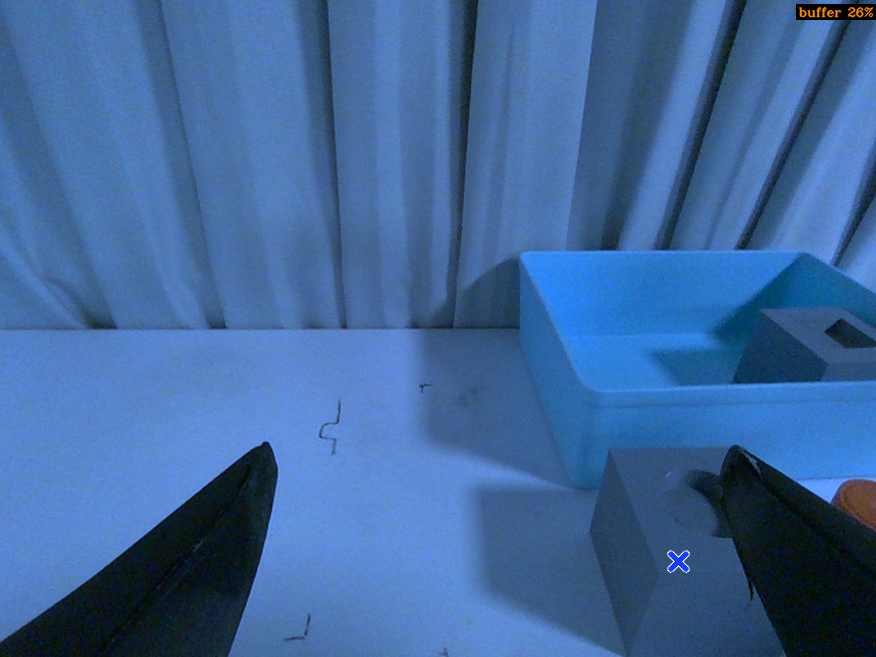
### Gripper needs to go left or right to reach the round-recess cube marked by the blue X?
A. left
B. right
B

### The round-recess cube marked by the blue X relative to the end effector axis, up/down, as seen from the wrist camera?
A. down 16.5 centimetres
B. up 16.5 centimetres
A

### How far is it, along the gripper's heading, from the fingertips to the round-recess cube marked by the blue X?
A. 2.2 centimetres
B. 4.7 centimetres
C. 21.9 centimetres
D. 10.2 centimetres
D

